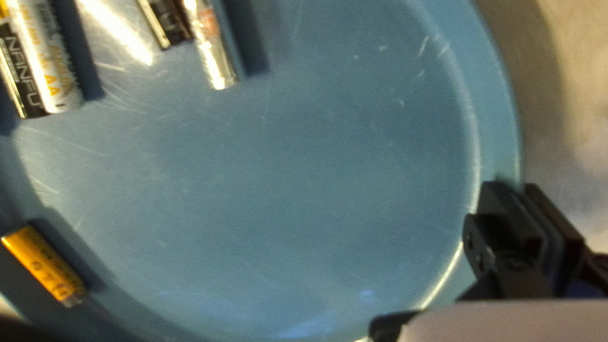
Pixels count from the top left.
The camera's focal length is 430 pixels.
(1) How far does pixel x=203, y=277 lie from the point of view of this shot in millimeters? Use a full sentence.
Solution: Pixel x=203, y=277 lies at roughly 210 millimeters from the camera.
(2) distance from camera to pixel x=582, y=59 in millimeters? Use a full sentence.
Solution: The camera's distance to pixel x=582, y=59 comes out to 149 millimeters.
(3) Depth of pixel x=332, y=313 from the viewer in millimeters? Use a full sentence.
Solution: In camera coordinates, pixel x=332, y=313 has a depth of 203 millimeters.
